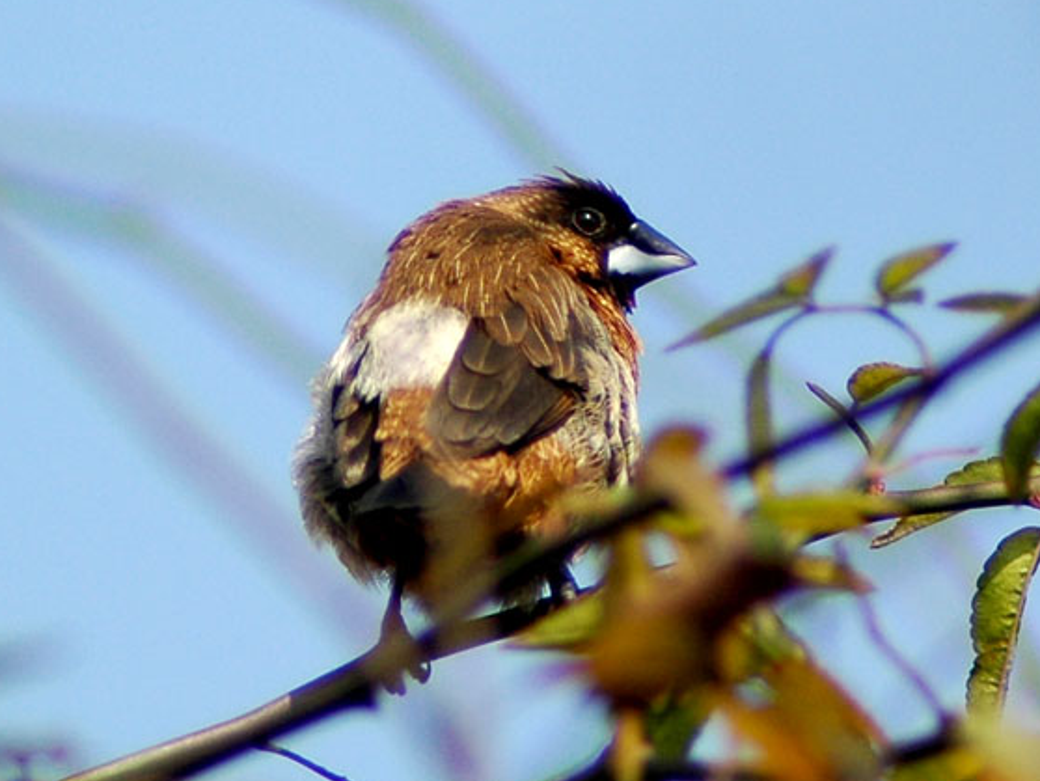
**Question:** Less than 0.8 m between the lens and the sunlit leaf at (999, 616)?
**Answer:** yes

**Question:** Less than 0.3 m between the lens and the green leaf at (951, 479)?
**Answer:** no

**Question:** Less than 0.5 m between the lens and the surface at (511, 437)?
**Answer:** no

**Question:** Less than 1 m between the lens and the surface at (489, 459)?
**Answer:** yes

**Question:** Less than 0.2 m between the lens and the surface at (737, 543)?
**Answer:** no

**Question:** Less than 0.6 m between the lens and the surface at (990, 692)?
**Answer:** yes

